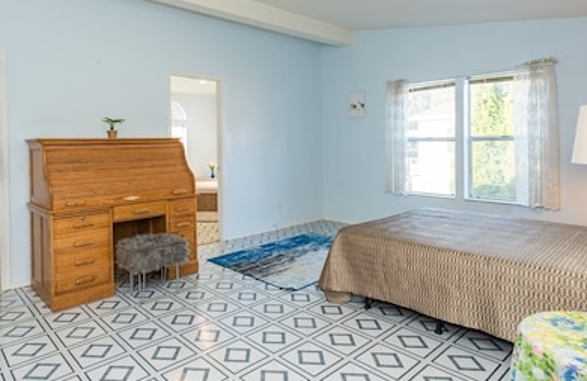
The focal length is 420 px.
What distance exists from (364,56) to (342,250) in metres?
3.60

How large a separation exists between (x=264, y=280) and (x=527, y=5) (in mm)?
3643

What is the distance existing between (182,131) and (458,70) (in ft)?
19.5

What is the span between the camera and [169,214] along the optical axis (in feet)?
12.4

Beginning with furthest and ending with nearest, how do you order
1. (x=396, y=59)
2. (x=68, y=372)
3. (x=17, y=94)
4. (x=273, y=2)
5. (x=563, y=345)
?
(x=396, y=59)
(x=273, y=2)
(x=17, y=94)
(x=68, y=372)
(x=563, y=345)

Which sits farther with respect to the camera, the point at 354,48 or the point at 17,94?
the point at 354,48

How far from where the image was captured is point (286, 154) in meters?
6.01

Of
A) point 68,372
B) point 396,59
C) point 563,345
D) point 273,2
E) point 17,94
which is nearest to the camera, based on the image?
point 563,345

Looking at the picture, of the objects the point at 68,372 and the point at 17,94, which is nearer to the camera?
the point at 68,372

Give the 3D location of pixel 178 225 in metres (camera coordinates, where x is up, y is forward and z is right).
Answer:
(-0.32, 3.85, -1.10)

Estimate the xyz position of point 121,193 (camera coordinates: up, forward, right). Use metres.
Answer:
(-0.03, 3.39, -1.47)

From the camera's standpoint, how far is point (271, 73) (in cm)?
563

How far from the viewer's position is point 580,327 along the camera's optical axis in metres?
1.70

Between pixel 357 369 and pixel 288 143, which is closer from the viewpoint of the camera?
pixel 357 369

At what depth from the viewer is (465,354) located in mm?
2726

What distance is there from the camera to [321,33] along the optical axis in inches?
213

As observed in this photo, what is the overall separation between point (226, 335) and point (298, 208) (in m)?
3.60

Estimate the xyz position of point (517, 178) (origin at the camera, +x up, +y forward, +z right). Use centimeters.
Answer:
(16, 508, 243)

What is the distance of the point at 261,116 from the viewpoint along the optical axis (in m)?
5.57

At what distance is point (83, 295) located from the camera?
3.14 meters

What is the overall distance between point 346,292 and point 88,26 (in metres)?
3.28

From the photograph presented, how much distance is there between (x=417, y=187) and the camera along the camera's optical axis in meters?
5.87

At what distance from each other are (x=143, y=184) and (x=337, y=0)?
2.78 meters
